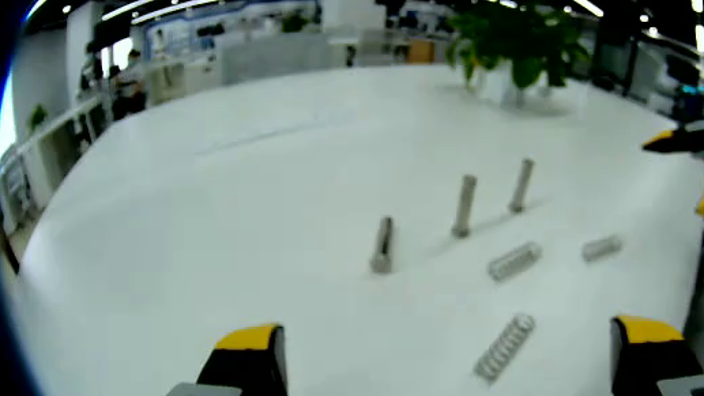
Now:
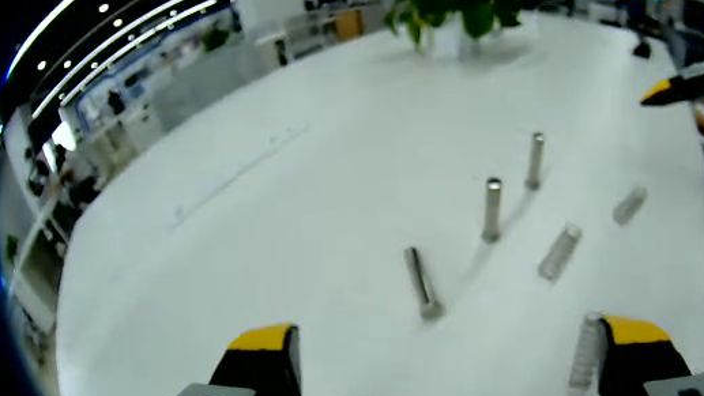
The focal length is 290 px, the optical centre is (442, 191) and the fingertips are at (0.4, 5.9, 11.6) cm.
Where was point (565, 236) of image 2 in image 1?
[525, 249]
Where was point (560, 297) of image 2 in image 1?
[500, 296]
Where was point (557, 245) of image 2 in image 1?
[513, 253]
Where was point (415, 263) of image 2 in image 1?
[386, 228]
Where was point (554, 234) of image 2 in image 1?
[515, 245]
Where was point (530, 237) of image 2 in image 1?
[494, 244]
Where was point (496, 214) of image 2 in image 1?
[467, 211]
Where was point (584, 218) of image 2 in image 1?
[551, 244]
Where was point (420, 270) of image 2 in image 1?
[388, 232]
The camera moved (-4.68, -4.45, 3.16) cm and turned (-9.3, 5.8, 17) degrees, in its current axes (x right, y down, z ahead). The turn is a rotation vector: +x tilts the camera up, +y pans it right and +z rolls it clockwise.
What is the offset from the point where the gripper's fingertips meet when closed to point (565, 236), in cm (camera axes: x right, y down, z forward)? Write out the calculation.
Match in image 1: (525, 249)
Lens distortion: too large to triangulate
Depth by eye ≈ 21.9 cm
Right of the camera ≈ 10.0 cm
Down from the camera ≈ 3.6 cm
From the fingertips = (right, down, depth) - fingertips = (10.0, 3.6, 21.9) - (0.4, 5.9, 11.6) = (9.6, -2.3, 10.3) cm
Between the fingers? no
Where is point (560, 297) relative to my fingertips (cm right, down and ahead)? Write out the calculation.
Match in image 1: (500, 296)
Lens distortion: too large to triangulate
Depth by eye ≈ 18.7 cm
Right of the camera ≈ 8.5 cm
Down from the camera ≈ 7.6 cm
From the fingertips = (right, down, depth) - fingertips = (8.5, 7.6, 18.7) - (0.4, 5.9, 11.6) = (8.1, 1.7, 7.1) cm
Between the fingers? no
